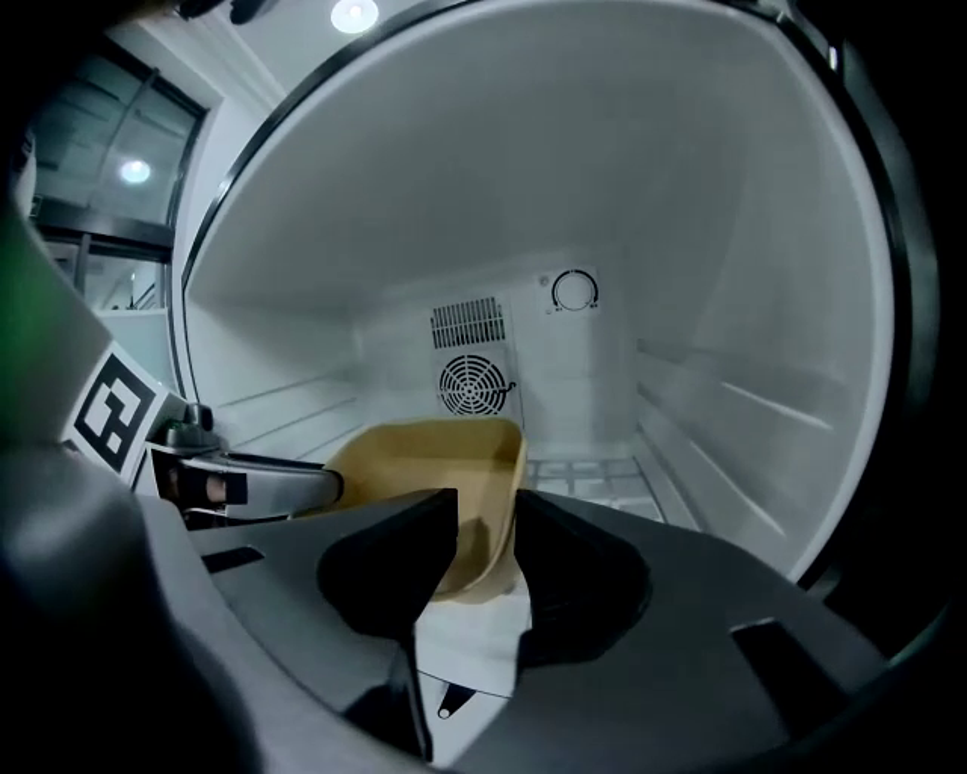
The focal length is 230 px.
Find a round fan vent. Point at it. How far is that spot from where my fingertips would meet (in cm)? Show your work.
Where the fingertips would meet: at (471, 488), depth ≈ 10.7 cm
Round fan vent: at (472, 383), depth ≈ 25.3 cm
Forward = object depth - fingertip depth = 25.3 - 10.7 = 14.6 cm
Right of the fingertips ≈ -0.8 cm
Down from the fingertips ≈ -5.1 cm
Straight-line distance = sqrt(forward^2 + right^2 + down^2) = sqrt(14.6^2 + (-0.8)^2 + (-5.1)^2) = 15.5 cm
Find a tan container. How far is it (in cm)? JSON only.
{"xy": [478, 458], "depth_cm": 15.8}
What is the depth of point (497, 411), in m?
0.258
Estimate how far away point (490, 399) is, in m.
0.255
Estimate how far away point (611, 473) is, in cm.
20.3
